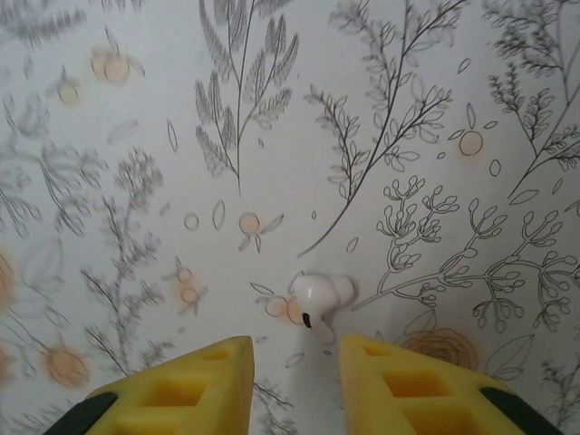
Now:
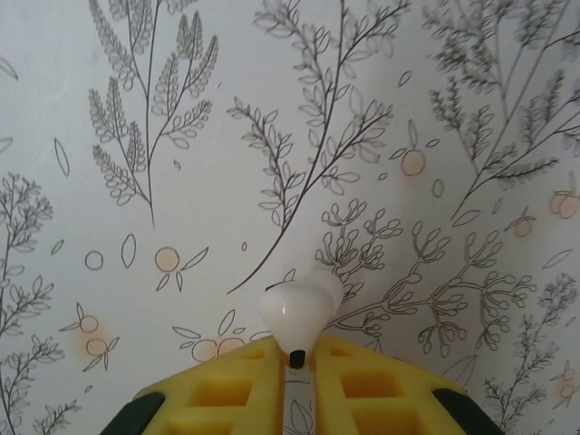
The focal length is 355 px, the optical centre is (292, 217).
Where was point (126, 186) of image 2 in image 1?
[219, 160]
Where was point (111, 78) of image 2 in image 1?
[213, 71]
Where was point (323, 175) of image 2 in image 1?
[386, 153]
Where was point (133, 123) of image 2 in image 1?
[227, 108]
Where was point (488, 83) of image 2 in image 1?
[548, 67]
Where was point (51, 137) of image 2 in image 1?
[165, 120]
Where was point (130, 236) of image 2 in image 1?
[221, 202]
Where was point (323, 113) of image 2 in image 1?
[387, 98]
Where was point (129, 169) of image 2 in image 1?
[222, 146]
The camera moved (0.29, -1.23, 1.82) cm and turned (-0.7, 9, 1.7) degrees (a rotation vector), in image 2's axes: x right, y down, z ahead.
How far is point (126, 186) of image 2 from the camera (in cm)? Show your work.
In image 1: (219, 160)
Lens distortion: small
Corrected for the turn = (219, 160) rotated by (0.7, -9, -1.7) degrees = (156, 156)
Parallax in x = 156 − 126 = 30 px
Pixels from centre = 156 − 292 = -136 px
Depth = (focal length × move right − pixels from centre × move ahead) ÷ parallax = (355 × 0.29 − (-136) × 1.82) ÷ 30 = (102.95 − (-247.52)) ÷ 30 = 350.47 ÷ 30 = 11.7 cm
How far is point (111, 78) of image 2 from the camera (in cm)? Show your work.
In image 1: (213, 71)
Lens distortion: small
Corrected for the turn = (213, 71) rotated by (0.7, -9, -1.7) degrees = (147, 62)
Parallax in x = 147 − 111 = 36 px
Pixels from centre = 147 − 292 = -145 px
Depth = (focal length × move right − pixels from centre × move ahead) ÷ parallax = (355 × 0.29 − (-145) × 1.82) ÷ 36 = (102.95 − (-263.9)) ÷ 36 = 366.85 ÷ 36 = 10.2 cm
